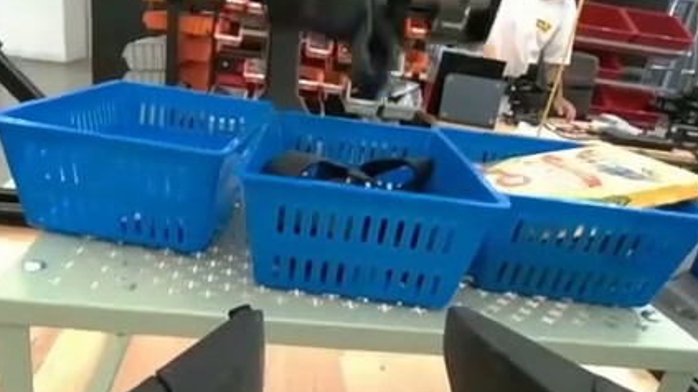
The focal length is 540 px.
the spot at pixel x=258, y=180 camera depth - 20.9 cm.
distance the spot at pixel x=134, y=142 to the spot at pixel x=591, y=40 - 411.1 cm.
the spot at pixel x=517, y=190 depth value - 27.6 cm.
the spot at pixel x=134, y=142 depth estimate - 22.6 cm.
depth at the spot at pixel x=591, y=40 - 381.6 cm.
camera depth of the spot at pixel x=179, y=247 - 25.2 cm.
